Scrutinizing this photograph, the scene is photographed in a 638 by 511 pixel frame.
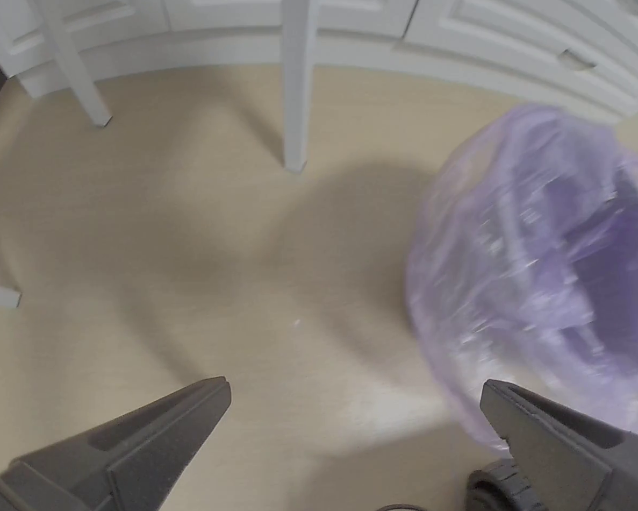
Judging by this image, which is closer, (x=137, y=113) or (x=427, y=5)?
(x=427, y=5)

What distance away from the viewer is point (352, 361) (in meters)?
0.34

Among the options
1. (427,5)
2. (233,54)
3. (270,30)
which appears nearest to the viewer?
(427,5)

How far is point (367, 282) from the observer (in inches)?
14.39

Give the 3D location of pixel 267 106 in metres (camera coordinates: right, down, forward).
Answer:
(-0.092, -0.249, 0.436)

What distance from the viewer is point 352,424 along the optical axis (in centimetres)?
31.4

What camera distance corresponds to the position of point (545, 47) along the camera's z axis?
0.35 m

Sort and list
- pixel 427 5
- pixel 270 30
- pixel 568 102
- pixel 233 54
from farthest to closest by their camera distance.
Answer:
pixel 568 102, pixel 233 54, pixel 270 30, pixel 427 5

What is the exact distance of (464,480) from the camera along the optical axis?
294 millimetres

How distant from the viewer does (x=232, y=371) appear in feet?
1.06

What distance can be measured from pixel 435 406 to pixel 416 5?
1.997 ft

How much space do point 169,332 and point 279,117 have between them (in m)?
0.36

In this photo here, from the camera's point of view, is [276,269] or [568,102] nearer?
[276,269]

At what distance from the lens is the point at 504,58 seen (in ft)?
1.33

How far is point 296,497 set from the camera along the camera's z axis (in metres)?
0.28

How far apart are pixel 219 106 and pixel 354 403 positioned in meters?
0.49

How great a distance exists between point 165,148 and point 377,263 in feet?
1.22

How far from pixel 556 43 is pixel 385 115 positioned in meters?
0.40

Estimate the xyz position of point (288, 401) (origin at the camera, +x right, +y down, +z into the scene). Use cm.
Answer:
(-4.0, 17.6, 31.8)

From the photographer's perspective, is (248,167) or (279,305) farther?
(248,167)

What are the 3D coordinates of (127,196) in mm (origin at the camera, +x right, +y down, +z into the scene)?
(-290, -85, 374)

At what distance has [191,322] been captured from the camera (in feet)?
1.10

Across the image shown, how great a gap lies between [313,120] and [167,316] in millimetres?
364
